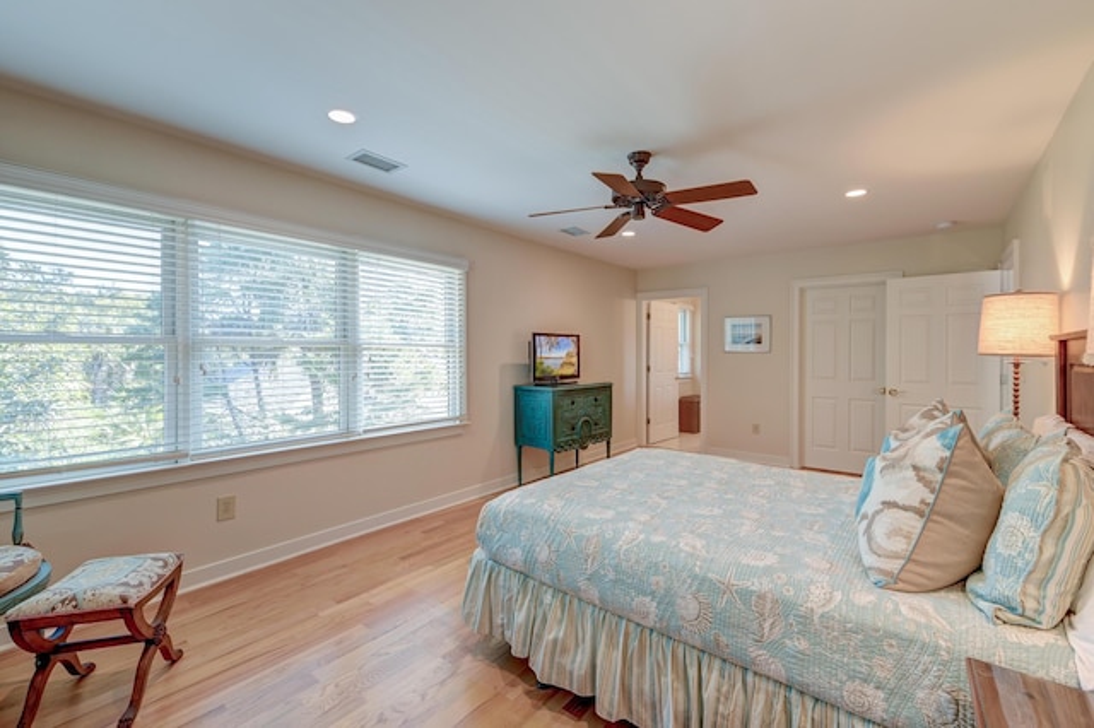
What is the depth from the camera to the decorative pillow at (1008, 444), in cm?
154.9
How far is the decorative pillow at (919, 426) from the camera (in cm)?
169.9
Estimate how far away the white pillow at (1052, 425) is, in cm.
203.9
